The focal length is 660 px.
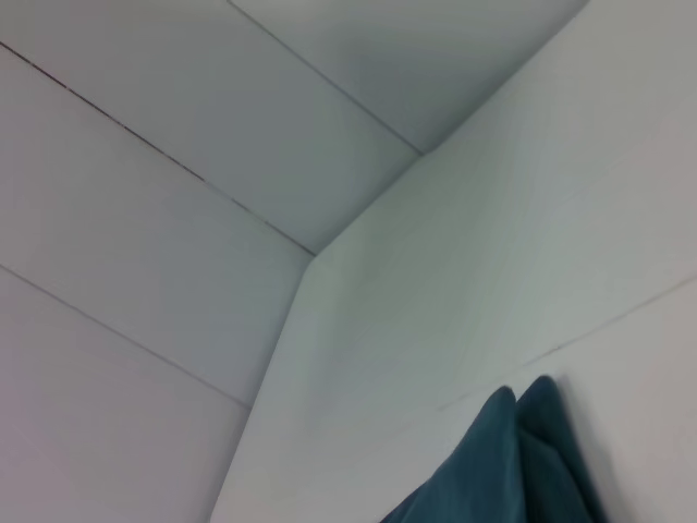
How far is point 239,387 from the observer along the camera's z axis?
119.9 centimetres

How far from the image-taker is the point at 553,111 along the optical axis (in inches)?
32.17

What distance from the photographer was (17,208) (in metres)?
1.122

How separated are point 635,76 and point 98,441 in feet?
2.934

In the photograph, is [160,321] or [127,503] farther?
[160,321]

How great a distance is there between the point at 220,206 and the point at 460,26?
597 mm

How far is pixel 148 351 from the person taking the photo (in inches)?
44.75

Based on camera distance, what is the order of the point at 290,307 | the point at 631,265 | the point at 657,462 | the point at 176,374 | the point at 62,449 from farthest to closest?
the point at 290,307, the point at 176,374, the point at 62,449, the point at 631,265, the point at 657,462

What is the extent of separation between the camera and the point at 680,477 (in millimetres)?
382

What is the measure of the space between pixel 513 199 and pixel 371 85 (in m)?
0.430

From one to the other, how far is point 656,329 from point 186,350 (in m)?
0.880

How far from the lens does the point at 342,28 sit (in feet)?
3.426

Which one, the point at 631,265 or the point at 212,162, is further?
the point at 212,162

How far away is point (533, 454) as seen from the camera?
0.460 m

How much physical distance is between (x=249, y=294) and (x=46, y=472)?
0.477 metres

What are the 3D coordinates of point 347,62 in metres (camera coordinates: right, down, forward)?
(-0.012, -0.330, 1.083)

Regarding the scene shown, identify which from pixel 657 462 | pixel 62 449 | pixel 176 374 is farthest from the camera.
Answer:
pixel 176 374

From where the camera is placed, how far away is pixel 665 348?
0.448 m

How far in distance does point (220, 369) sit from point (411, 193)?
0.466 meters

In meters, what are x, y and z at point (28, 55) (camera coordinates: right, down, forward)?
(-0.589, -0.379, 1.203)

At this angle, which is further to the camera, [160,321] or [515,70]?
[160,321]

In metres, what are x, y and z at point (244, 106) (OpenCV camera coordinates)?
(-0.198, -0.284, 1.187)

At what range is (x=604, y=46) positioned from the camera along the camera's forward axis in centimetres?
79.9
